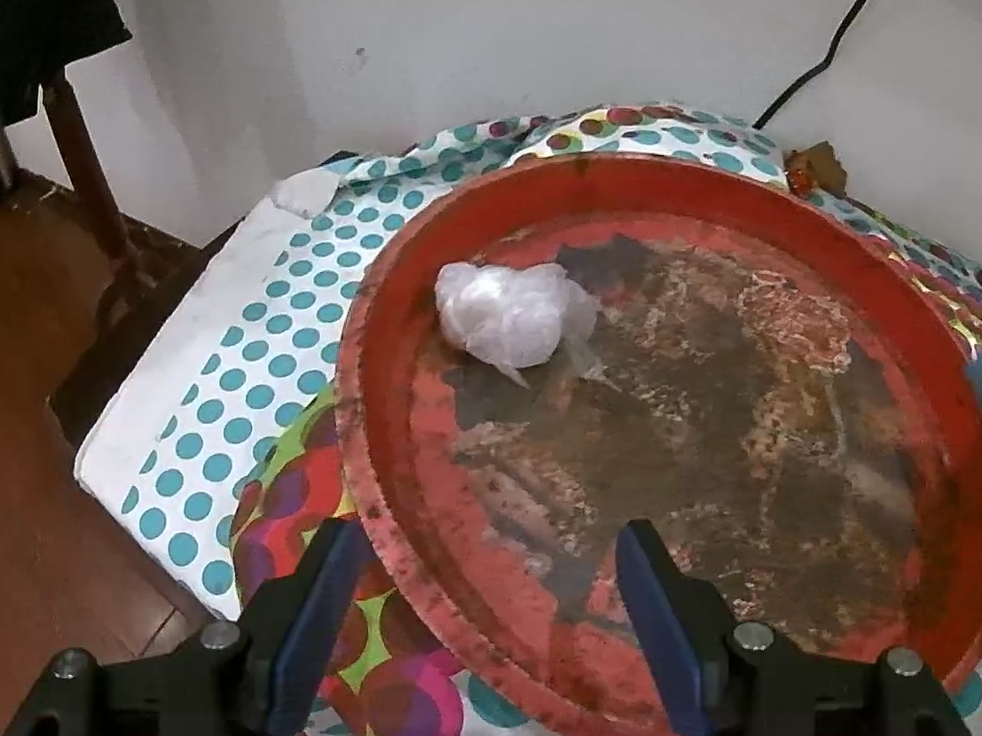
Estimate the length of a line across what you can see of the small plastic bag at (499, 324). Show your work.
Actual span ≈ 6.4 cm
Endpoints: (441, 324), (594, 324)
Span in the image = 594 − 441 = 153 px
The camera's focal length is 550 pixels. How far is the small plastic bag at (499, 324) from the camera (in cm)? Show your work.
Distance from the camera = focal length × actual span / span in the image = 550 × 6.4 / 153 = 23.0 cm
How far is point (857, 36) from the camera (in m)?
0.296
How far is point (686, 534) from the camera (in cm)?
19.6
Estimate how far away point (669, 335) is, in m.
0.263
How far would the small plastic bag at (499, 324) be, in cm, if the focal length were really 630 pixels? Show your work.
Distance from the camera = focal length × actual span / span in the image = 630 × 6.4 / 153 = 26.4 cm
